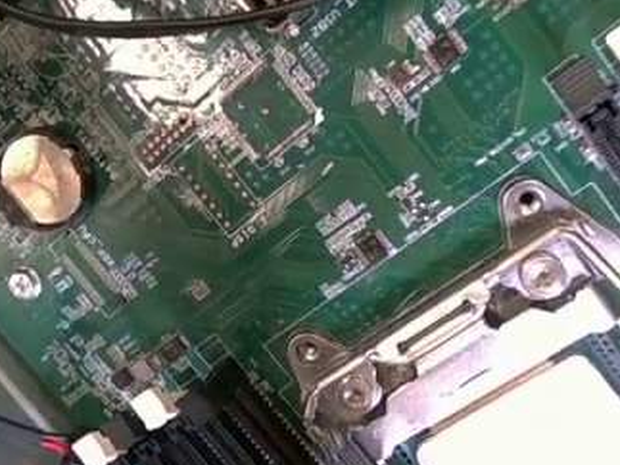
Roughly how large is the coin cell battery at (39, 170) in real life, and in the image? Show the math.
True size: about 2.1 cm
Edges: (14, 138), (76, 215)
Size in the image = sqrt((76 - 14)^2 + (215 - 138)^2) = 99 px
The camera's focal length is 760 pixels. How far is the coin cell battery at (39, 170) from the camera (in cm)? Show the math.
Depth = focal length * true size / size in the image = 760 * 2.1 / 99 = 16.1 cm
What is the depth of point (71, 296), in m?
0.18
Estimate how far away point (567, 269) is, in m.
0.14
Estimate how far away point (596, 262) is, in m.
0.14
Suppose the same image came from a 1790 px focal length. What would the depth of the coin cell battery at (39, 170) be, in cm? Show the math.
Depth = focal length * true size / size in the image = 1790 * 2.1 / 99 = 38.0 cm
